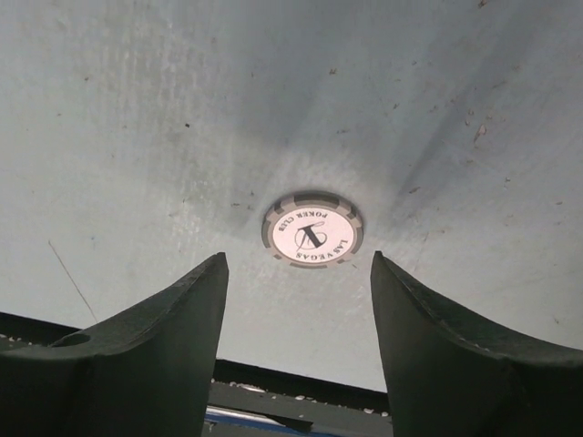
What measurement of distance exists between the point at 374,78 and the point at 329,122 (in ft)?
0.06

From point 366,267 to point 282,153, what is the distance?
0.07 metres

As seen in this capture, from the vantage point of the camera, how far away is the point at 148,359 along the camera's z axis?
72 mm

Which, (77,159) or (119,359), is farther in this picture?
(77,159)

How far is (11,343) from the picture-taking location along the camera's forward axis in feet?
0.77

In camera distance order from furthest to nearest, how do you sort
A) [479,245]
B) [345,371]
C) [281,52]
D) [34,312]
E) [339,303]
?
1. [345,371]
2. [34,312]
3. [339,303]
4. [479,245]
5. [281,52]

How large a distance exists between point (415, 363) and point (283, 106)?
0.263 feet

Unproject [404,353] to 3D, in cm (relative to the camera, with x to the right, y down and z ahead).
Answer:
(2.9, 3.5, 10.0)

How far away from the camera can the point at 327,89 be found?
0.12 metres

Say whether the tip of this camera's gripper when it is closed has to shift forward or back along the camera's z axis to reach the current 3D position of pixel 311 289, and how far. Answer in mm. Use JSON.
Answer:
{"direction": "forward", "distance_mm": 35}

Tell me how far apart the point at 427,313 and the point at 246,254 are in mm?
95

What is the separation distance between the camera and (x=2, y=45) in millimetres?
111

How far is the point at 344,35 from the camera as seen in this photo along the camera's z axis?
0.10 metres

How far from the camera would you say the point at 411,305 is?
94mm

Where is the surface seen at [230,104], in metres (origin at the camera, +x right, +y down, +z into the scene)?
(-0.019, -0.035, 0.120)

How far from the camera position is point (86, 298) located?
0.20 meters

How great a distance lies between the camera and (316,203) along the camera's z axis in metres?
0.14

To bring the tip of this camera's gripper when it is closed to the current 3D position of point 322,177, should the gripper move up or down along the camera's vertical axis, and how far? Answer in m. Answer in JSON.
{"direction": "up", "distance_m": 0.031}

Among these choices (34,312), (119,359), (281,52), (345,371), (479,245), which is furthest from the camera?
(345,371)

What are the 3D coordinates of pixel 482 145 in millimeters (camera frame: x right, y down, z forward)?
(62, -24, 125)

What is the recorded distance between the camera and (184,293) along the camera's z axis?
103mm

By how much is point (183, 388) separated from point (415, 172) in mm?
97

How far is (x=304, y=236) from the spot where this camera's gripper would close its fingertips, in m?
0.01

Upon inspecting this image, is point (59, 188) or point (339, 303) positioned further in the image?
point (339, 303)

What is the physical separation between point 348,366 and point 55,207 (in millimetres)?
179

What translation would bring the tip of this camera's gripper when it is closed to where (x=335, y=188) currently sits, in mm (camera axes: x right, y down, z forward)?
(13, -28, -9)

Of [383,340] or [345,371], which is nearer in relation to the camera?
[383,340]
